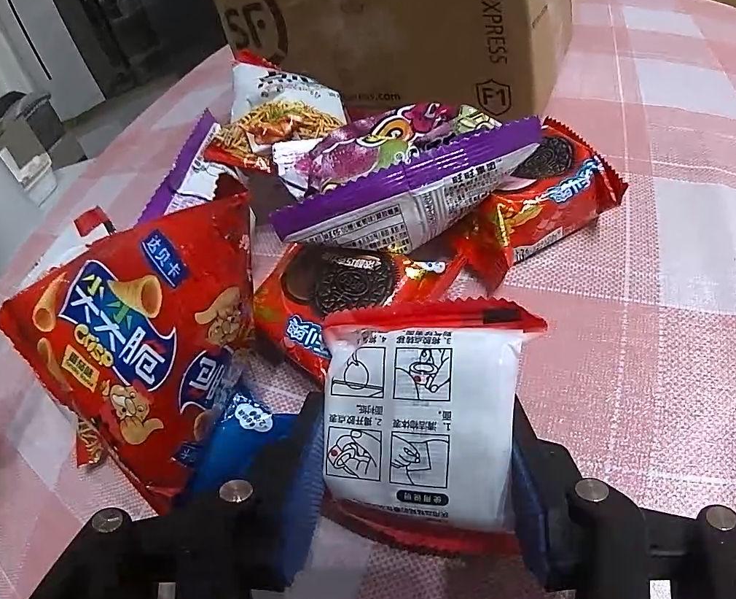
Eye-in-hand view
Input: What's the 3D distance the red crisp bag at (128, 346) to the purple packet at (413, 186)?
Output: 3.7 in
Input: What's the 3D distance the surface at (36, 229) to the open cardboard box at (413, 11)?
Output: 16.3 in
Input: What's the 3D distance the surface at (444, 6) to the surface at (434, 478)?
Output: 7.4 in
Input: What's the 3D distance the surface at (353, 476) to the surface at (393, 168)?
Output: 3.5 in
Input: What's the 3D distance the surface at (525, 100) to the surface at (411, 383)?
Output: 6.4 in
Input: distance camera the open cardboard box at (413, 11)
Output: 7.0 in
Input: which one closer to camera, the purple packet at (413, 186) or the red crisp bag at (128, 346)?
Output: the red crisp bag
